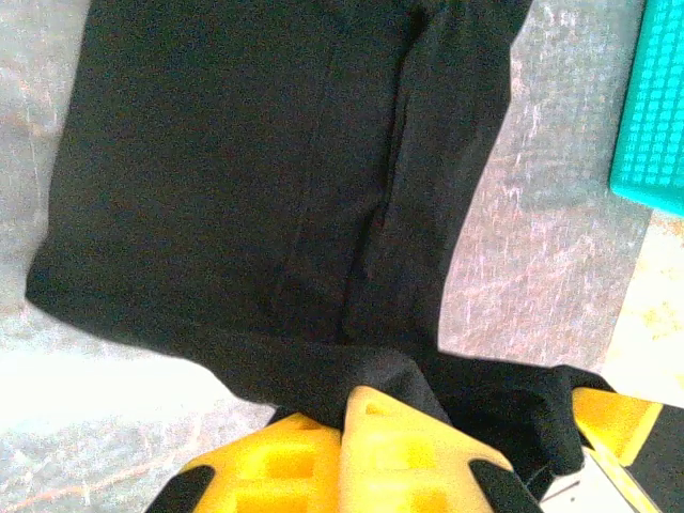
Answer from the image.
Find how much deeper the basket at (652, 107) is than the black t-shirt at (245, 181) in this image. about 21 cm
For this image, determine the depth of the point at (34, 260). about 18 cm
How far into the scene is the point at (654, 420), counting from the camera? about 19 cm
